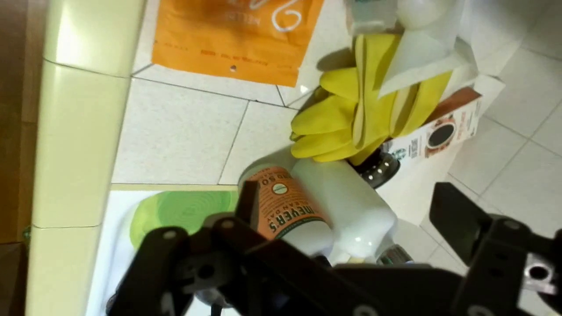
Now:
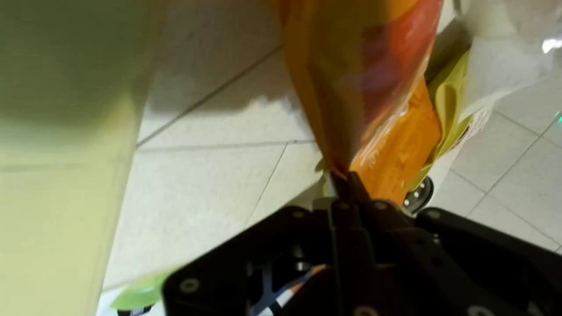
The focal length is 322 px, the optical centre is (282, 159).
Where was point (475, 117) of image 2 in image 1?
[456, 116]
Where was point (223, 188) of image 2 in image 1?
[198, 125]
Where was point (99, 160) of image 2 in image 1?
[108, 74]
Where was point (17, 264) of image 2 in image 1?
[61, 131]
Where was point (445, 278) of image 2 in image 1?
on the gripper
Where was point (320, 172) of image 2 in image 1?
[289, 138]
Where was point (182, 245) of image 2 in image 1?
[170, 166]
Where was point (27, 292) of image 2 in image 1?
[65, 156]
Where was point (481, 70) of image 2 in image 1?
[405, 53]
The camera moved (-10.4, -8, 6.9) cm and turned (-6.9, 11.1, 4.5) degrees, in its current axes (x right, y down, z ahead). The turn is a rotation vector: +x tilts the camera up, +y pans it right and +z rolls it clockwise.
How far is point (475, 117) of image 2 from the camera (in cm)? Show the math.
In image 1: (456, 116)
Lens distortion: small
Corrected for the turn = (456, 116) rotated by (6.9, -11.1, -4.5) degrees = (380, 70)
Parallax in x = 380 − 475 = -95 px
Pixels from centre = 380 − 282 = 98 px
Depth = (focal length × move right − pixels from centre × move ahead) ÷ parallax = (322 × (-10.4) − 98 × 6.9) ÷ (-95) = (-3348.8 − 676.2) ÷ (-95) = -4025 ÷ (-95) = 42.4 cm
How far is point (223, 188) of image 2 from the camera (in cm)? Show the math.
In image 1: (198, 125)
Lens distortion: small
Corrected for the turn = (198, 125) rotated by (6.9, -11.1, -4.5) degrees = (120, 91)
Parallax in x = 120 − 223 = -103 px
Pixels from centre = 120 − 282 = -162 px
Depth = (focal length × move right − pixels from centre × move ahead) ÷ parallax = (322 × (-10.4) − (-162) × 6.9) ÷ (-103) = (-3348.8 − (-1117.8)) ÷ (-103) = -2231 ÷ (-103) = 21.7 cm
